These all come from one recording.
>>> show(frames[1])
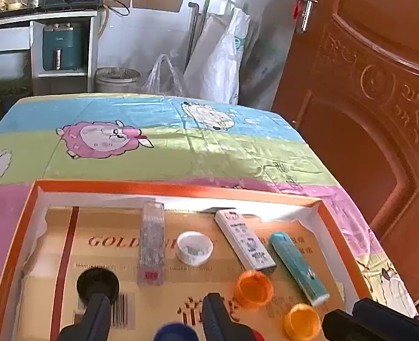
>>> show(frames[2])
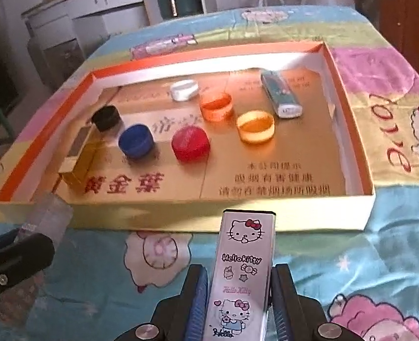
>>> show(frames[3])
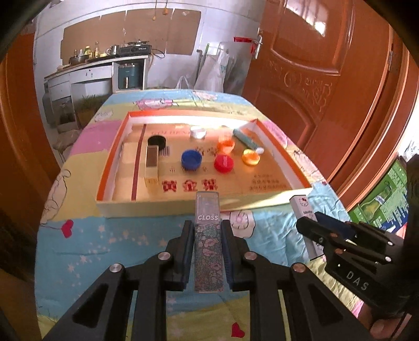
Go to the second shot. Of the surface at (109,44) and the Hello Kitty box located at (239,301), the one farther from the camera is the surface at (109,44).
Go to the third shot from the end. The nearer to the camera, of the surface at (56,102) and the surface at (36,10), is the surface at (56,102).
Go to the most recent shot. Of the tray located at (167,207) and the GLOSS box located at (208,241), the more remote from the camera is the tray.
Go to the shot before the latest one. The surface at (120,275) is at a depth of 18.5 cm.
